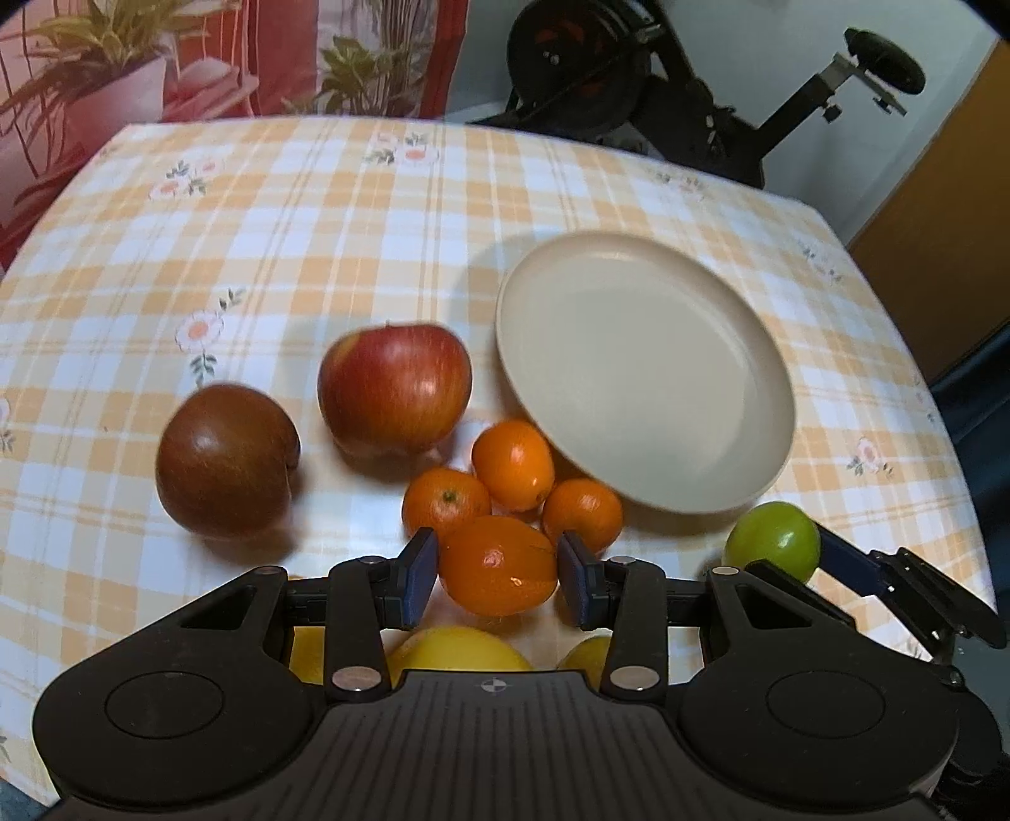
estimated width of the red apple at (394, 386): 6.4 centimetres
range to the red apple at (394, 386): 17.8 centimetres
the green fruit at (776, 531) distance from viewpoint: 16.8 centimetres
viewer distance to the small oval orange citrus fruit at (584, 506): 19.3 centimetres
